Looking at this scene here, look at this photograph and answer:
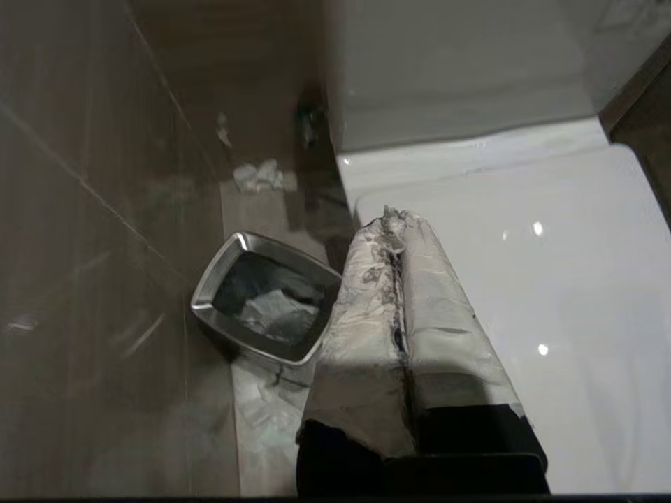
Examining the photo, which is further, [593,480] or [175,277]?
[175,277]

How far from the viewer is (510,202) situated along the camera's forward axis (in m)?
0.603

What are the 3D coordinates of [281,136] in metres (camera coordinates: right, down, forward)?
(-0.121, -0.267, 1.062)

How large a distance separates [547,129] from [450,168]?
0.515 ft

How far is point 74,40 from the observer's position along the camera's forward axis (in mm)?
520

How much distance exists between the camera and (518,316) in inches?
21.62

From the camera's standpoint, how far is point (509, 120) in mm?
629

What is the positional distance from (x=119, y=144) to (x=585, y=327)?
0.635 metres

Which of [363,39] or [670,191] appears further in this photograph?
[670,191]

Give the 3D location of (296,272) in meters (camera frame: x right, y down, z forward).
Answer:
(-0.065, 0.035, 0.799)

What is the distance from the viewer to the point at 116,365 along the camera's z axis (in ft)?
1.591

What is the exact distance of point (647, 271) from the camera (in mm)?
563

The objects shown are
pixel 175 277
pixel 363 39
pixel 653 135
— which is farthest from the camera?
pixel 653 135

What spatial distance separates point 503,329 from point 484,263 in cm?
8.6

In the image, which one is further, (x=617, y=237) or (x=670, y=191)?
(x=670, y=191)

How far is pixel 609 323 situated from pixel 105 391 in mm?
565

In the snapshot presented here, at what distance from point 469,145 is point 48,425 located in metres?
0.593

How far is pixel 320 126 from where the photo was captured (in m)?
1.031

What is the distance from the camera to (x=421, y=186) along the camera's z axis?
62.0cm

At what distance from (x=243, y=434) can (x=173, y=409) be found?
32.4 cm

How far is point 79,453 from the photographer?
0.391 m

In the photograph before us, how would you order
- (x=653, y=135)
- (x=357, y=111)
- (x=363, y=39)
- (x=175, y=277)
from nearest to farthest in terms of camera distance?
(x=363, y=39) < (x=357, y=111) < (x=175, y=277) < (x=653, y=135)

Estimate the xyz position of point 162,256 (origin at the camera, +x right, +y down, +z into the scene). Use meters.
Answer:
(-0.259, 0.006, 0.699)
